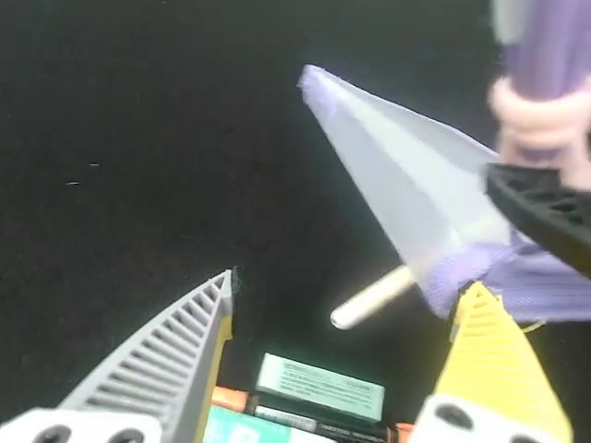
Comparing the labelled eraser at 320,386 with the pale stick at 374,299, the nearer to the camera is the labelled eraser.
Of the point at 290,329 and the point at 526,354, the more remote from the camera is the point at 290,329.
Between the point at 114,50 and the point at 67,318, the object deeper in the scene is the point at 114,50.
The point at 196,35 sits forty-one centimetres from the camera.
